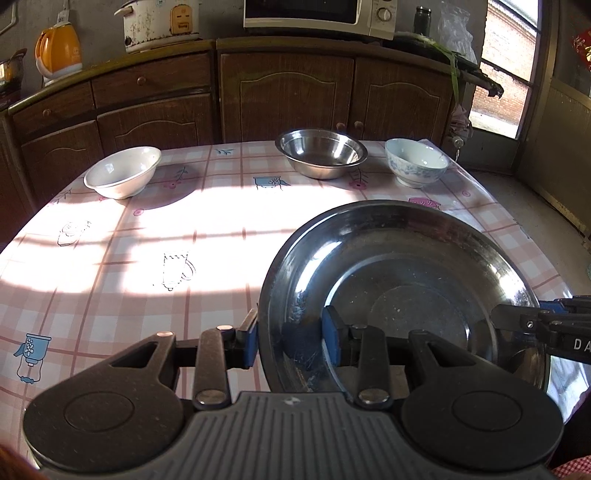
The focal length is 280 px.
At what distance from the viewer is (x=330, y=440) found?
1.85 inches

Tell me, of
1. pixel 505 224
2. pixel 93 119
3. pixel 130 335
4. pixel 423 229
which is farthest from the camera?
pixel 93 119

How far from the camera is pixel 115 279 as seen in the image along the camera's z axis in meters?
0.296

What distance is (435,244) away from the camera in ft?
0.679

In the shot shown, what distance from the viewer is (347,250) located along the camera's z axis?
0.202m

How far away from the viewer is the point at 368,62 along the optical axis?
640 millimetres

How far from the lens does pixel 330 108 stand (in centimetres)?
72.9

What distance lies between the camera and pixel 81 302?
0.262m

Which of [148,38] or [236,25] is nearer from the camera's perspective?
[148,38]

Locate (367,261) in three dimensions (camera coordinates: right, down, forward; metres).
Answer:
(0.056, 0.007, 0.202)

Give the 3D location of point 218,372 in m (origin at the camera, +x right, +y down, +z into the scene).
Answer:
(-0.022, 0.035, 0.073)

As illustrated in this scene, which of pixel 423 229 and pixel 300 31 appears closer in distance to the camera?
pixel 423 229

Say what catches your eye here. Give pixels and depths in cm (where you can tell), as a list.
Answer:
- kettle [59,55]
- large steel plate [406,280]: 19.7 cm
- blue-patterned bowl [415,162]
- white bowl [123,171]: 44.9 cm
- steel bowl [321,153]: 52.9 cm
- pink checked cloth [147,240]: 34.8 cm

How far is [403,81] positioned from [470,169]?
140.4 cm

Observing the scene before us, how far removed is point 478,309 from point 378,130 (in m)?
0.770

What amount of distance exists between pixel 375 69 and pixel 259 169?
51.6 cm

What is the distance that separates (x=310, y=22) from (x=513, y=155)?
212.3cm

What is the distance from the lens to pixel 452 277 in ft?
0.639
